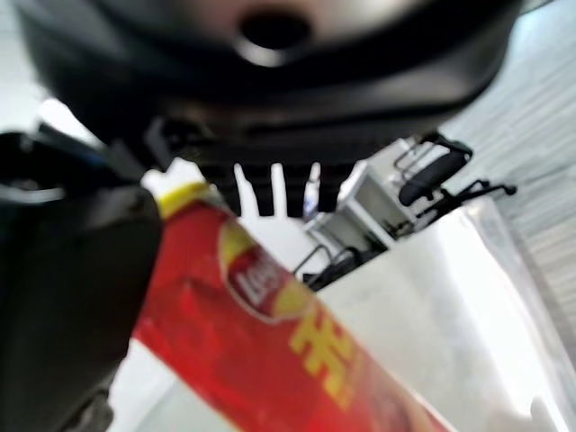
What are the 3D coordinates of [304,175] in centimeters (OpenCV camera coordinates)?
(0.7, -1.8, 9.9)

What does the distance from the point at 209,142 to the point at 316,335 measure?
69mm

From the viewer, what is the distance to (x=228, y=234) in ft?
0.318

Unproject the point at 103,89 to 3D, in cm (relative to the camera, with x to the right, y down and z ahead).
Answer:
(-3.3, -2.5, 5.0)

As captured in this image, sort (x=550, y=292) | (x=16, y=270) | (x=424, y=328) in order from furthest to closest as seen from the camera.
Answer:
(x=424, y=328)
(x=550, y=292)
(x=16, y=270)

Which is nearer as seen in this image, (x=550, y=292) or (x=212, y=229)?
(x=212, y=229)

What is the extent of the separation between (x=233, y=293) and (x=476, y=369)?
23.4 cm

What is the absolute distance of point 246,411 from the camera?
3.21 inches

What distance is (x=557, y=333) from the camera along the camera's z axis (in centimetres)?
18.9

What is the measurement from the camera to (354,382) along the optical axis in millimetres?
89

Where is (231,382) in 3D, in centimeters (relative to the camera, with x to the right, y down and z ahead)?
(-1.7, 4.8, 8.2)

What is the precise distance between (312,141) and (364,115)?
0.014 m

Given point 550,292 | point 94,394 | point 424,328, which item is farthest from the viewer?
point 424,328

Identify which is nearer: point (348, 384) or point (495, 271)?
point (348, 384)

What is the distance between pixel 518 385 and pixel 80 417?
0.820 ft

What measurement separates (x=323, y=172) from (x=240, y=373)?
7.3cm

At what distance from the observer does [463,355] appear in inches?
9.33

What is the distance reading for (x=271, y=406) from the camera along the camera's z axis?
0.267 feet

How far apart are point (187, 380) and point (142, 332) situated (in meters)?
0.021

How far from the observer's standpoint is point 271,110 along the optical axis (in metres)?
0.053

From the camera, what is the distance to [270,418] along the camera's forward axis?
81 mm

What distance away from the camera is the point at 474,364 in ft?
0.731

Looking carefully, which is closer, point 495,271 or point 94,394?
point 94,394
